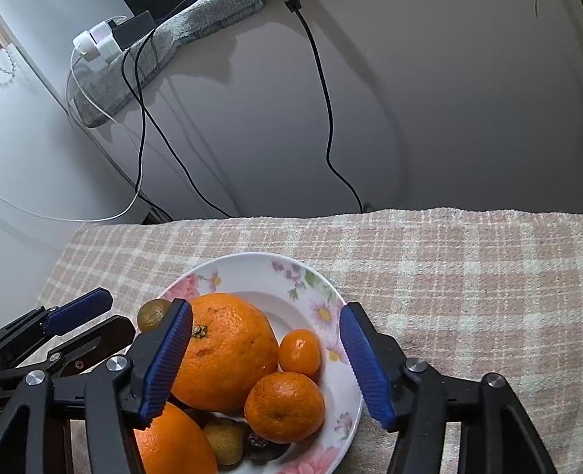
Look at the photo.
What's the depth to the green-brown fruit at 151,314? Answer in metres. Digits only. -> 0.180
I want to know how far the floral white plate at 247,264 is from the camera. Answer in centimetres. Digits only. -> 20.4
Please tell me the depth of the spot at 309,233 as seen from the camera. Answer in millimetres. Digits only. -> 241
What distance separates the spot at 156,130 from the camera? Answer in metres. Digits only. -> 0.422
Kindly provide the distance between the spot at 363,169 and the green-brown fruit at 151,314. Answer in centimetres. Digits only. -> 31.5
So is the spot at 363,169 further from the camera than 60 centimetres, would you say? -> no
